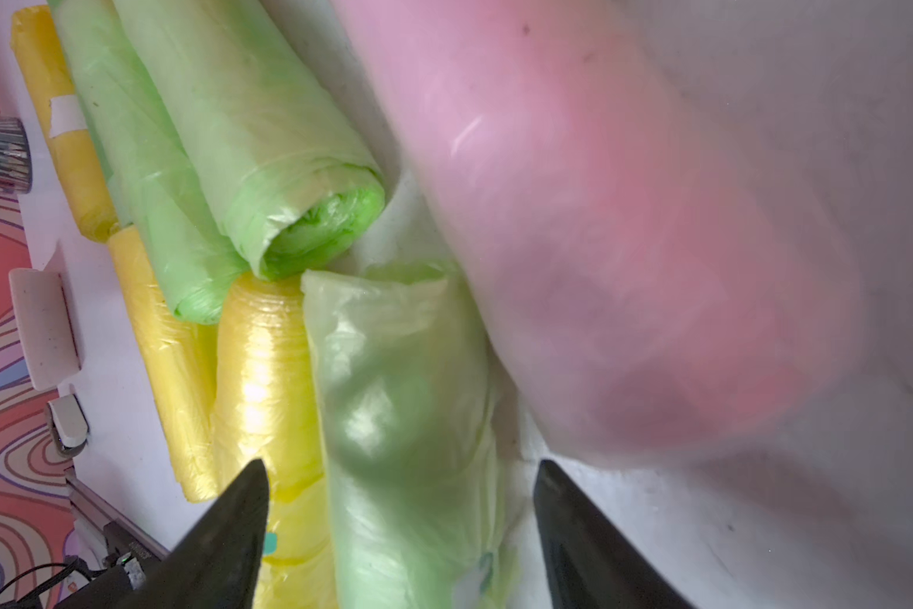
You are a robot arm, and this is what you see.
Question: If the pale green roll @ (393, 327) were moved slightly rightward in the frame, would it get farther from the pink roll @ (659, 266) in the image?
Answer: no

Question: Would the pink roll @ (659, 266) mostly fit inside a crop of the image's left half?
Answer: no

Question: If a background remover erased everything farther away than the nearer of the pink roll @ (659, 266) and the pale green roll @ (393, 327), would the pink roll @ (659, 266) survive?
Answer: yes

